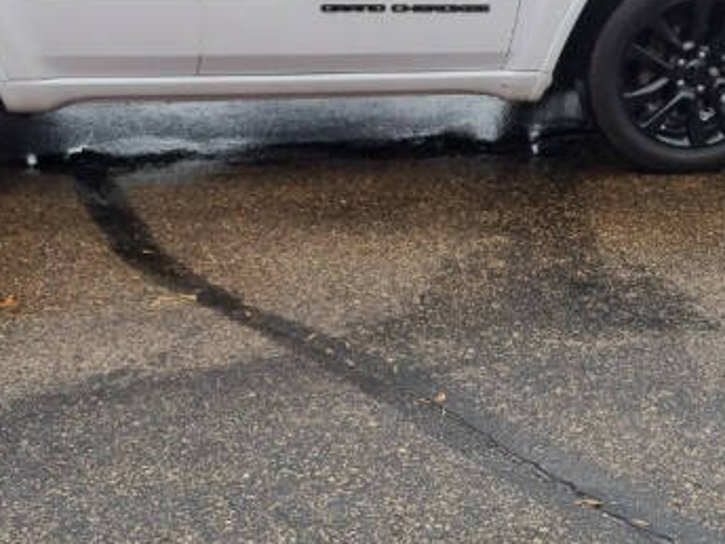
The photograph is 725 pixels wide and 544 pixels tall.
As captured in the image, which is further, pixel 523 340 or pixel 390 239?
pixel 390 239

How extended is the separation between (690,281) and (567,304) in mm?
471

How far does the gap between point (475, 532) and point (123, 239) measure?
7.53ft

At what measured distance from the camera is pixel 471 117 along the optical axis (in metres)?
6.34

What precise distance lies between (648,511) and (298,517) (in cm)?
78

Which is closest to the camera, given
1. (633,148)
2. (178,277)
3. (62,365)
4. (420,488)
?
(420,488)

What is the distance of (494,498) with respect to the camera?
3.04 metres

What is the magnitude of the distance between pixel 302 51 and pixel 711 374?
6.94 feet

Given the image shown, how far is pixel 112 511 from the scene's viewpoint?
3.01 metres

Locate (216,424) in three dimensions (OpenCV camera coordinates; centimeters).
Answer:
(-38, 39, 340)

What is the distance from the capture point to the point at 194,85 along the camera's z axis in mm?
5035

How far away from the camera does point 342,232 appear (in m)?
4.83

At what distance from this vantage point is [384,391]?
357cm

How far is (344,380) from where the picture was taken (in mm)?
3641

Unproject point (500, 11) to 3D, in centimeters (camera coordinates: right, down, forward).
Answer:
(53, -100, 503)

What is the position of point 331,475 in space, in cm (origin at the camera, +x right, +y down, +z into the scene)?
(-7, 48, 315)

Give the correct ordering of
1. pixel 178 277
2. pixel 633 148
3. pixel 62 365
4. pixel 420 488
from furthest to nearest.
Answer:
pixel 633 148
pixel 178 277
pixel 62 365
pixel 420 488

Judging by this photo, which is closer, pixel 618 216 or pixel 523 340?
pixel 523 340

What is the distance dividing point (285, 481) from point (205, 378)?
625mm

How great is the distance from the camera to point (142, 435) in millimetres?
3356

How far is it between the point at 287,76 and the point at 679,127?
5.37 ft

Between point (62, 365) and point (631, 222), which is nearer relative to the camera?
point (62, 365)

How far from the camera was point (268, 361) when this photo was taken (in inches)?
148
